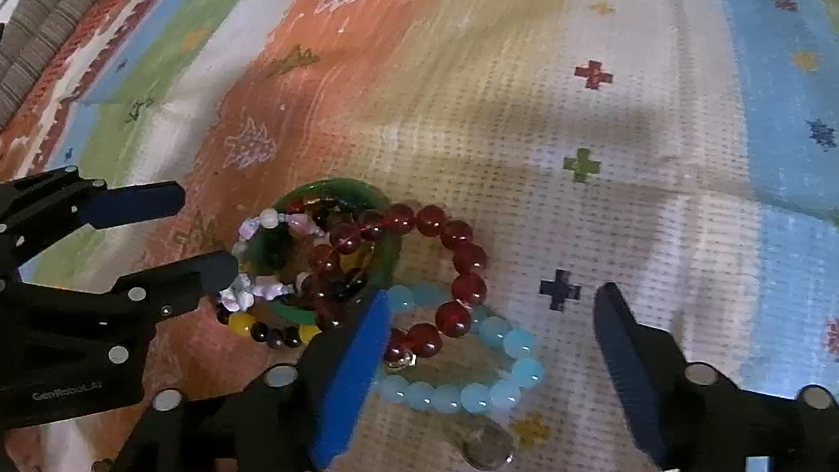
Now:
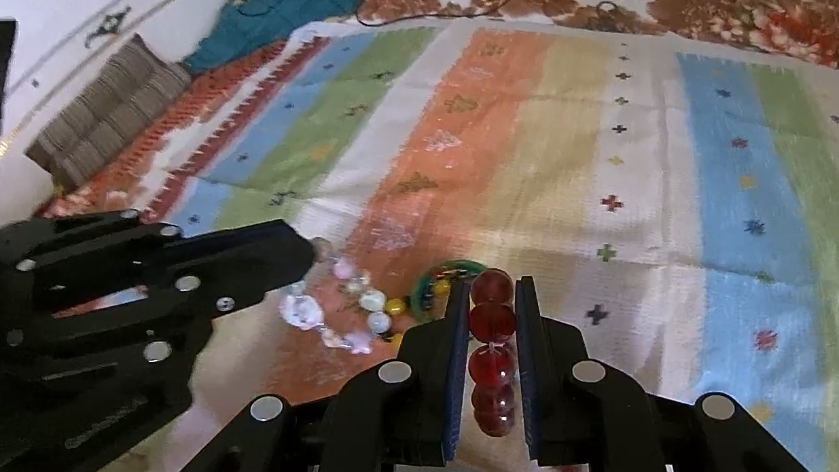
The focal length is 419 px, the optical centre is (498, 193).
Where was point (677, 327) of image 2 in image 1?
[710, 317]
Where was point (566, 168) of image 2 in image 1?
[519, 20]
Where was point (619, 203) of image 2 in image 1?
[606, 75]
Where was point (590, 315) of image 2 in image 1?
[546, 291]
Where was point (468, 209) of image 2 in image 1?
[355, 92]
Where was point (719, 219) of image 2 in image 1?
[771, 113]
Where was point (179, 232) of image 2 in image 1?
moved
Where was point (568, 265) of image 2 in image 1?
[511, 188]
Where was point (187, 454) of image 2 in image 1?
[64, 467]
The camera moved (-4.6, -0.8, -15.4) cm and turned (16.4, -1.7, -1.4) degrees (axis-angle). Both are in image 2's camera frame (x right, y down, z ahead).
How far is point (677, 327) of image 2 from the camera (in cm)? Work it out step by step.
Same point in image 1: (710, 317)
Lens distortion: too large to triangulate
Depth by eye ≈ 28.1 cm
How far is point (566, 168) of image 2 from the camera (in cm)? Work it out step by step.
Same point in image 1: (519, 20)
Lens distortion: too large to triangulate
Depth by eye ≈ 41.1 cm
